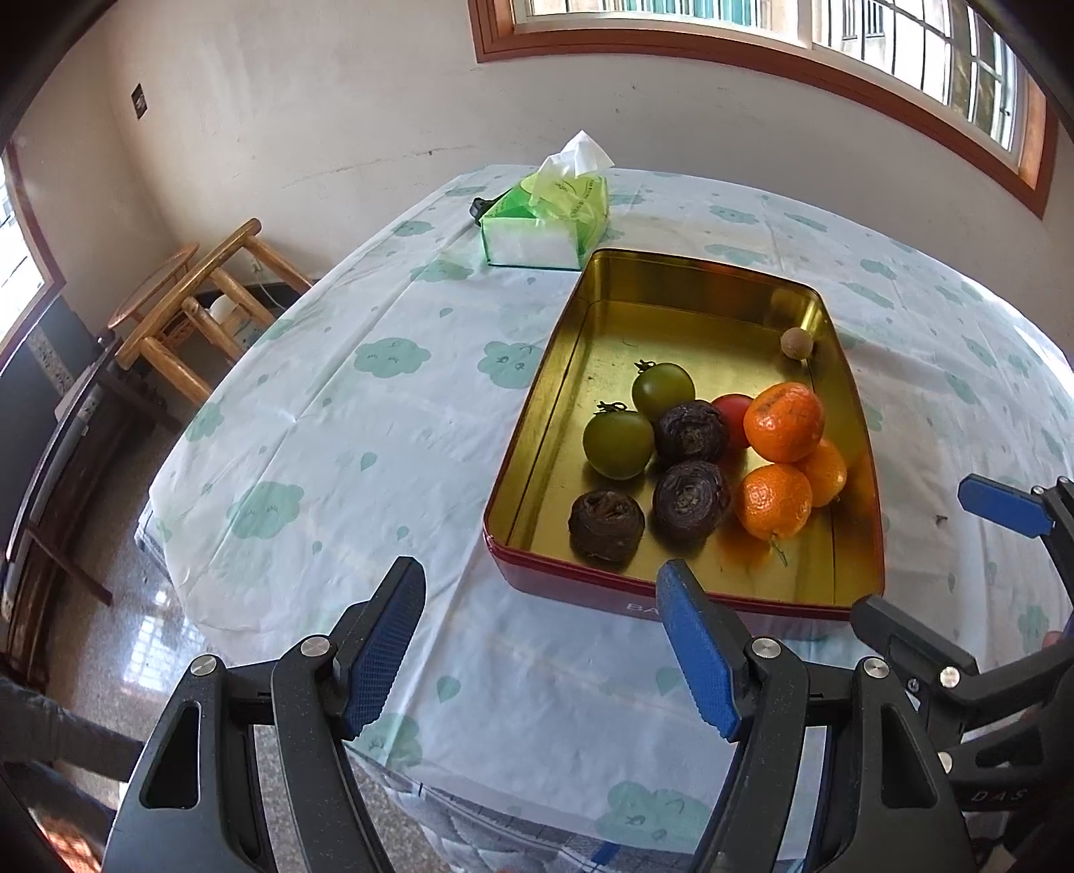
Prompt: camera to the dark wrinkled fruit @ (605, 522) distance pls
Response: 185 mm

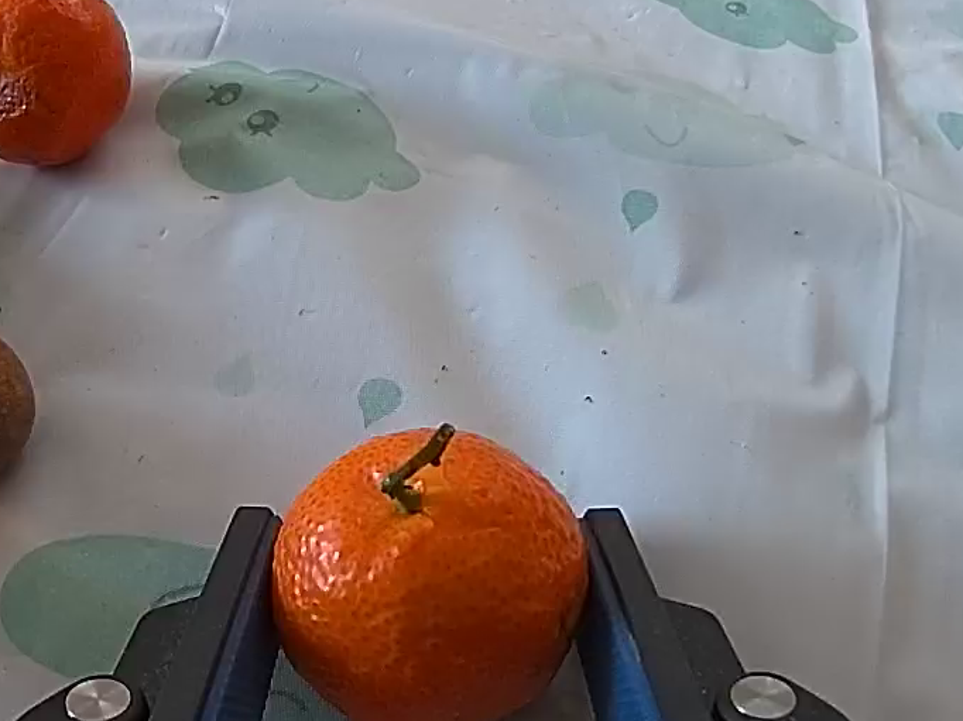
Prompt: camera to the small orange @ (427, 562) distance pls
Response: 93 mm

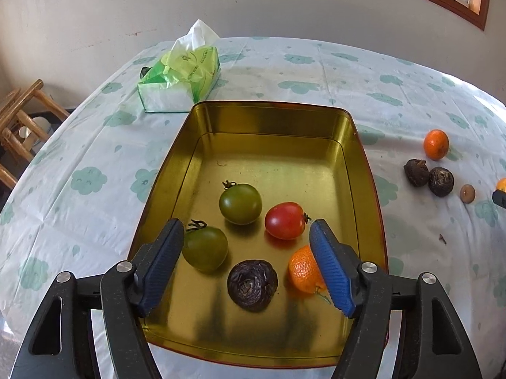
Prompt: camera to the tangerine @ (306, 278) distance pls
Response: 133 mm

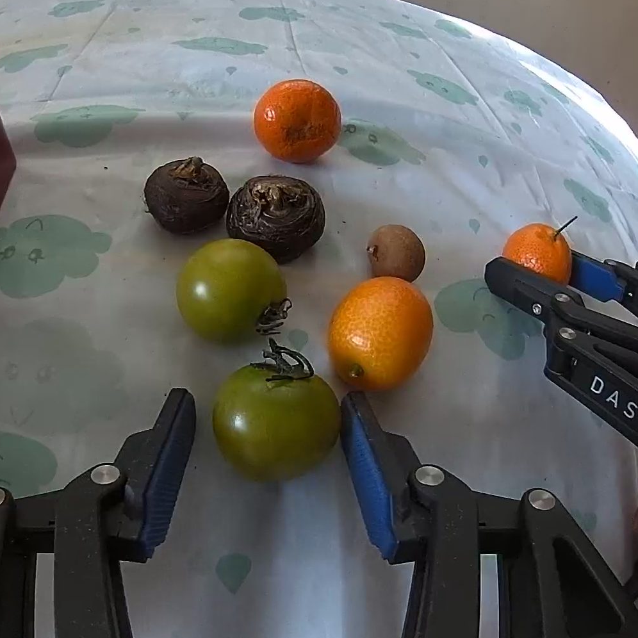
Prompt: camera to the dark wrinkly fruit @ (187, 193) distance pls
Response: 149 mm

